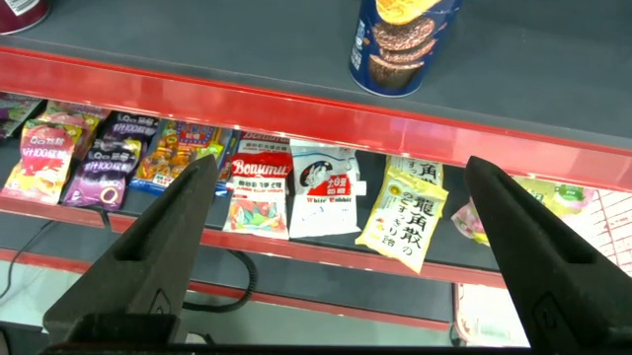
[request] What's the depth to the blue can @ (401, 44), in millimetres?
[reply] Around 222 mm.
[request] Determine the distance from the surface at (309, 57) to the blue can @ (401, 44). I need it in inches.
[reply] Around 3.6 in.
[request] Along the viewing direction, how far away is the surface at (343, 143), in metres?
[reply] Around 0.290 m.
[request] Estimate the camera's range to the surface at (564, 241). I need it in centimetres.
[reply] Around 8.5 cm.
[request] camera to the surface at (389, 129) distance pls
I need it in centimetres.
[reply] Around 27.8 cm.
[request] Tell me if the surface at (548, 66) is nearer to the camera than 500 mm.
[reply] Yes.
